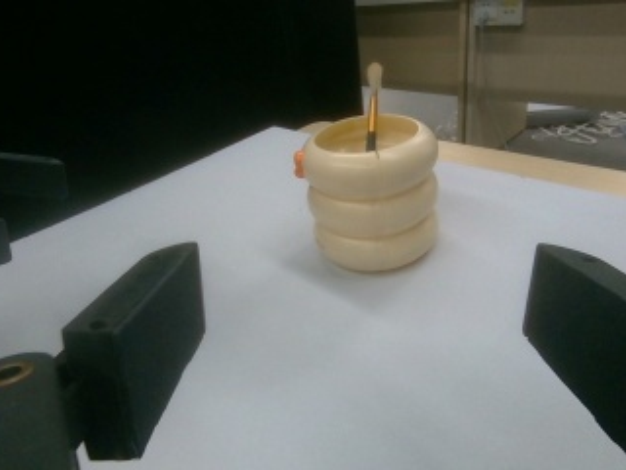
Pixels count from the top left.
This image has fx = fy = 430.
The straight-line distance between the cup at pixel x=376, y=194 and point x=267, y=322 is 12.1 cm.
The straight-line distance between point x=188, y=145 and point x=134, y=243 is 23.2 cm.
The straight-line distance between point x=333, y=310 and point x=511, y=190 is 22.6 cm.
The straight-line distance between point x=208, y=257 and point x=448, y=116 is 232.9 cm.
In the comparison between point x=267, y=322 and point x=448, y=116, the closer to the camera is point x=267, y=322.
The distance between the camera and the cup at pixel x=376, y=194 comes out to 29.5 cm.
